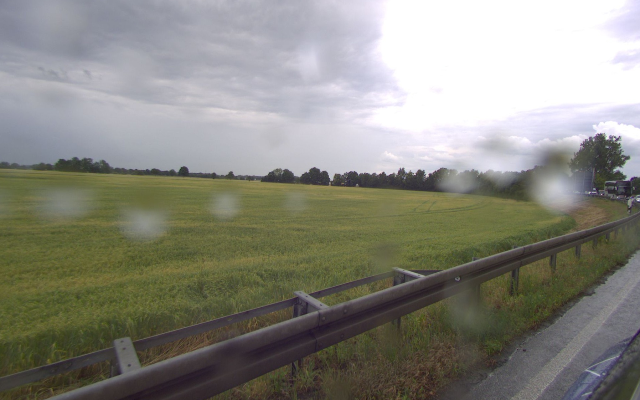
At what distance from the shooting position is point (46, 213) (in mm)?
21148

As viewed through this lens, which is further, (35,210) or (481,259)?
(35,210)

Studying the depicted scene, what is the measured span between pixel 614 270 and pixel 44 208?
28.8 metres

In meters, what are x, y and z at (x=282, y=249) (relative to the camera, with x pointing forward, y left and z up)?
(13.42, 1.41, -1.80)

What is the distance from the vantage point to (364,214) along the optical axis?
32151mm

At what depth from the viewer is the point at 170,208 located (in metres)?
28.8

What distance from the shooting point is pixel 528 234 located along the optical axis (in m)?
19.8

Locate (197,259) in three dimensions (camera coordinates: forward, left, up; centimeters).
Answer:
(1109, 385, -181)

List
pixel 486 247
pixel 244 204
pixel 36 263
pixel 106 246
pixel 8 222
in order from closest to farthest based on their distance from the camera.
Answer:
pixel 36 263 → pixel 106 246 → pixel 486 247 → pixel 8 222 → pixel 244 204

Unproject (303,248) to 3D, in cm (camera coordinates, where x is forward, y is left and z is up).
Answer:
(1382, 65, -182)

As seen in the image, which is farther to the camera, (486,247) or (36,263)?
(486,247)

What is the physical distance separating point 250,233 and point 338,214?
15.8 m

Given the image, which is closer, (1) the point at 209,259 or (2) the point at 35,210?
(1) the point at 209,259

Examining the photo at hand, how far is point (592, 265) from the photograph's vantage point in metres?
6.91

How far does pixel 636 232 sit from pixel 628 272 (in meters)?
8.41

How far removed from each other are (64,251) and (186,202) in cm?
2594

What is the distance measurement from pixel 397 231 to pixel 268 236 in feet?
27.0

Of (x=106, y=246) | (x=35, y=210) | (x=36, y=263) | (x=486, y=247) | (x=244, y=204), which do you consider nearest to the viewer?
(x=36, y=263)

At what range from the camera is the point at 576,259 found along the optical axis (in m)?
7.66

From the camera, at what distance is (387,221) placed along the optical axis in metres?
27.2

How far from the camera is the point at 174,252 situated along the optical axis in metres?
11.3

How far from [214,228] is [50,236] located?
6.80 metres

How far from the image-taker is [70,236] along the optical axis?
1369 cm
